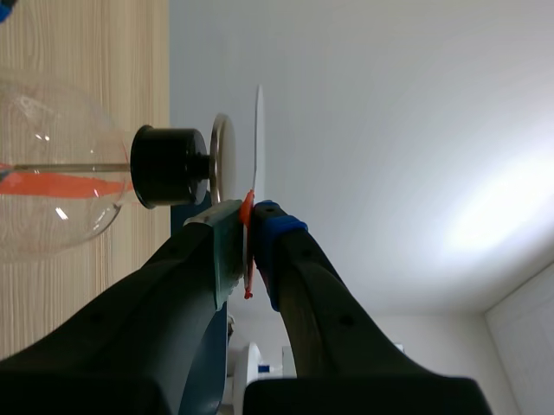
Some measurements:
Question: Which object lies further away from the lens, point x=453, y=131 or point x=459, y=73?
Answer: point x=453, y=131

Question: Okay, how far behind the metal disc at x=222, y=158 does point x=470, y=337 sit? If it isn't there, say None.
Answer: 237.0 centimeters

